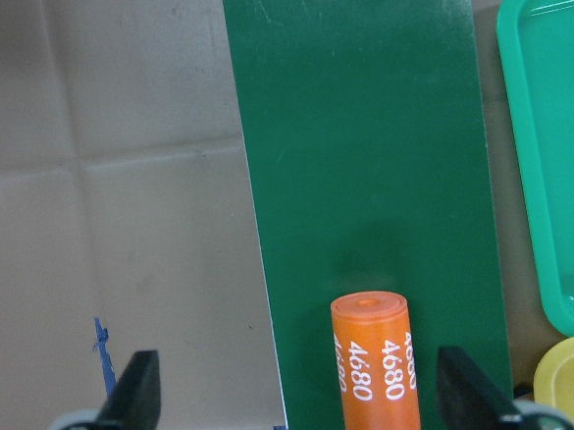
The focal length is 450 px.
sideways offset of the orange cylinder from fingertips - Right: 5cm.
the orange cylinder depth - 23cm.
